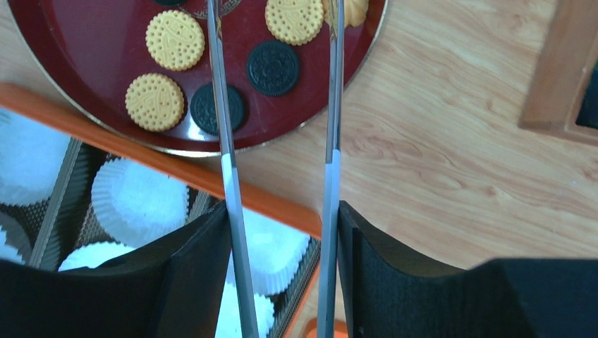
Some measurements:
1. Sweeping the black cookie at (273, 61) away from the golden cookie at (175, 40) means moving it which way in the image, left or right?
right
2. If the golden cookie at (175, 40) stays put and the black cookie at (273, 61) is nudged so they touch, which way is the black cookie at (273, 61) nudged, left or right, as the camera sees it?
left
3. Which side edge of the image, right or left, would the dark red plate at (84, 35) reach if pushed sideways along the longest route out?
right
